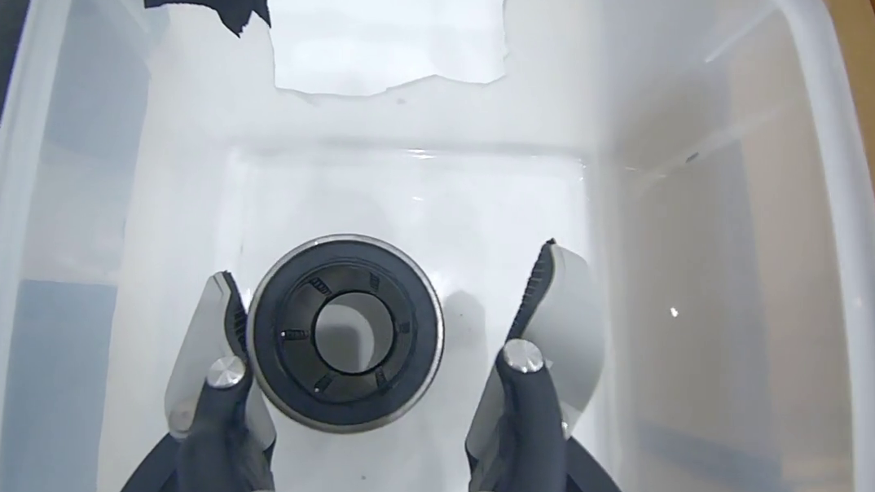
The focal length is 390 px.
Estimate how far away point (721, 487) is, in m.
0.11
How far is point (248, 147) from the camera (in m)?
0.18
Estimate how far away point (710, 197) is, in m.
0.12
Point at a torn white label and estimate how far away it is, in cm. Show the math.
Position in the image: (353, 27)
Opposite edges: (272, 23), (504, 31)
Apparent size = sqrt((504 - 272)**2 + (31 - 23)**2) = 232 px
Real size ~ 7.0 cm
Depth = focal length * real size / apparent size = 390 * 7.0 / 232 = 11.8 cm
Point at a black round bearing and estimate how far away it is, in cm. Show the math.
Position in the image: (328, 397)
Opposite edges: (345, 235), (345, 432)
Apparent size = 432 - 235 = 197 px
Real size ~ 5.2 cm
Depth = focal length * real size / apparent size = 390 * 5.2 / 197 = 10.3 cm
